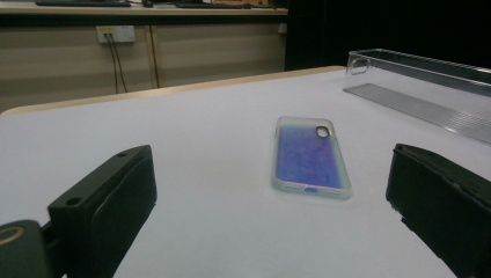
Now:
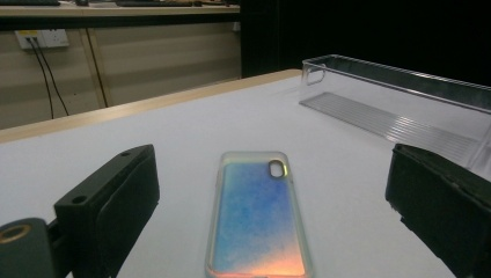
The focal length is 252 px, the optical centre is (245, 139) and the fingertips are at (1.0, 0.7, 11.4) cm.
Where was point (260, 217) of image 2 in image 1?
[310, 159]
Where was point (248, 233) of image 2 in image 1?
[301, 166]
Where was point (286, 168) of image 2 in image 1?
[331, 132]
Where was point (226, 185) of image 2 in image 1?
[282, 138]
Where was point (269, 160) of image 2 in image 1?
[316, 125]
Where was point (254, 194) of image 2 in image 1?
[304, 145]
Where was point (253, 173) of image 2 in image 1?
[303, 132]
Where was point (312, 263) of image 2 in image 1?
[350, 186]
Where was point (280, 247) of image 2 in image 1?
[326, 176]
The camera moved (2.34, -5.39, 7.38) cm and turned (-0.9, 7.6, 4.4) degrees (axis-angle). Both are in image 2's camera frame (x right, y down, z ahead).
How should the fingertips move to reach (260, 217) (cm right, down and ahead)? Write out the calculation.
Match in image 1: (310, 159)
Lens distortion: small
Corrected for the turn = (310, 159) rotated by (0.9, -7.6, -4.4) degrees = (276, 151)
Shift in y = 151 - 217 = -66 px
Pixels from centre = 151 - 139 = 12 px
Depth = (focal length * move down - pixels from centre * move ahead) / shift = (252 * (-5.39) - 12 * 7.38) / (-66) = (-1358.28 - 88.56) / (-66) = -1446.84 / (-66) = 21.9 cm
Right of the camera = (x - centre x) * depth / focal length = (260 - 245) * 21.9 / 252 = 1.3 cm
Down from the camera = (y - centre y) * depth / focal length = (217 - 139) * 21.9 / 252 = 6.8 cm
Offset = (right, down, depth) - fingertips = (1.3, 6.8, 21.9) - (1.0, 0.7, 11.4) = (0.3, 6.1, 10.5) cm
Between the fingers? no
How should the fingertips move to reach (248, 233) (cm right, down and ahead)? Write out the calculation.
Match in image 1: (301, 166)
Lens distortion: small
Corrected for the turn = (301, 166) rotated by (0.9, -7.6, -4.4) degrees = (268, 158)
Shift in y = 158 - 233 = -75 px
Pixels from centre = 158 - 139 = 19 px
Depth = (focal length * move down - pixels from centre * move ahead) / shift = (252 * (-5.39) - 19 * 7.38) / (-75) = (-1358.28 - 140.22) / (-75) = -1498.5 / (-75) = 20.0 cm
Right of the camera = (x - centre x) * depth / focal length = (248 - 245) * 20.0 / 252 = 0.2 cm
Down from the camera = (y - centre y) * depth / focal length = (233 - 139) * 20.0 / 252 = 7.5 cm
Offset = (right, down, depth) - fingertips = (0.2, 7.5, 20.0) - (1.0, 0.7, 11.4) = (-0.8, 6.8, 8.6) cm
Between the fingers? no
